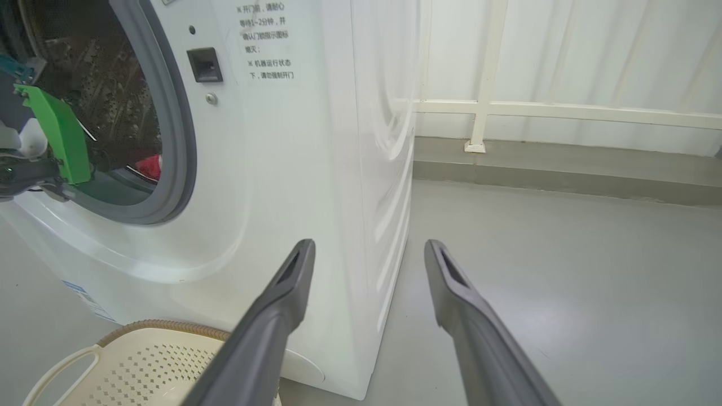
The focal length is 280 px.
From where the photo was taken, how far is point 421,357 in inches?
17.92

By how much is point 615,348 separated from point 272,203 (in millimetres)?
601

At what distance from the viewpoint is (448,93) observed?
890mm

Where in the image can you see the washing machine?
(316, 170)

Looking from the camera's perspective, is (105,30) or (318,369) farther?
(105,30)

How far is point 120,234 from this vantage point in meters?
0.346

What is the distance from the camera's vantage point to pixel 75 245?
368 mm

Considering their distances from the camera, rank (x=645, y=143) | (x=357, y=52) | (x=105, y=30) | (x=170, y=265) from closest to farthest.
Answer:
(x=357, y=52)
(x=170, y=265)
(x=105, y=30)
(x=645, y=143)

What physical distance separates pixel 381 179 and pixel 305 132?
0.475ft

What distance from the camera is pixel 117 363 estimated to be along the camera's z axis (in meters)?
0.374

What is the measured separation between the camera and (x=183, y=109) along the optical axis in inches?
8.25

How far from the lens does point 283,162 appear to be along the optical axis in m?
0.183

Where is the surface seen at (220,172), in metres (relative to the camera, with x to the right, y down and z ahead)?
(-0.117, -0.026, 0.232)

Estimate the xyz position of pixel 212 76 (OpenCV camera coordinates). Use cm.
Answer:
(-9.9, -8.5, 18.3)

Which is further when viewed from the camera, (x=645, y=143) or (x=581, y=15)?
(x=645, y=143)

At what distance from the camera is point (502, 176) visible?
0.865 m

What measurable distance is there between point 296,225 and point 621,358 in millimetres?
574

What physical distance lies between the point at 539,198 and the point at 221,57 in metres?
0.908
